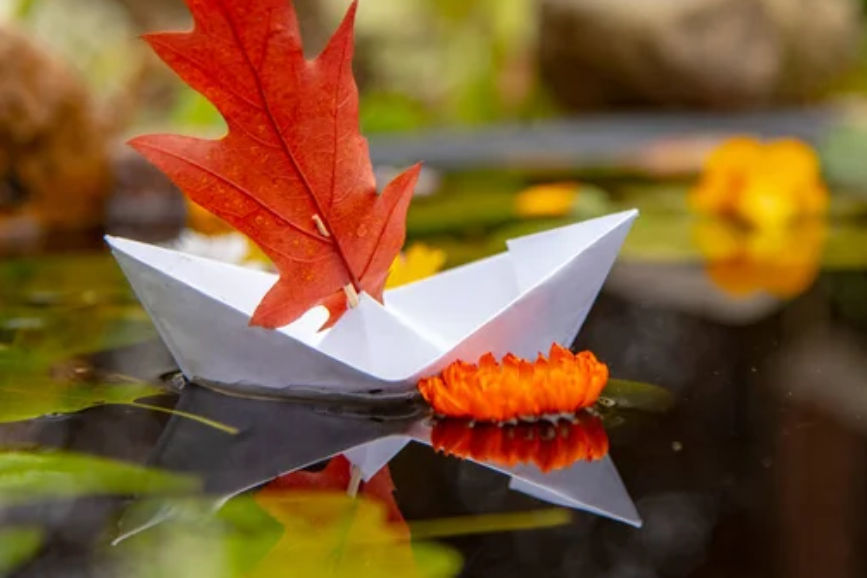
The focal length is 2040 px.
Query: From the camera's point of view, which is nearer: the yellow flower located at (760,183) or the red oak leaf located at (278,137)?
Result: red oak leaf
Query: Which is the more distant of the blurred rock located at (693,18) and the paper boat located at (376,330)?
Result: blurred rock
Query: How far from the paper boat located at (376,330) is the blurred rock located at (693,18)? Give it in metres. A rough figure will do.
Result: 1.23
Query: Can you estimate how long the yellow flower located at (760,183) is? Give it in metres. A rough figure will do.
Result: 0.05
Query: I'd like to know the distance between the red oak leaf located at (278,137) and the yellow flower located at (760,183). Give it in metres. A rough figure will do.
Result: 0.41
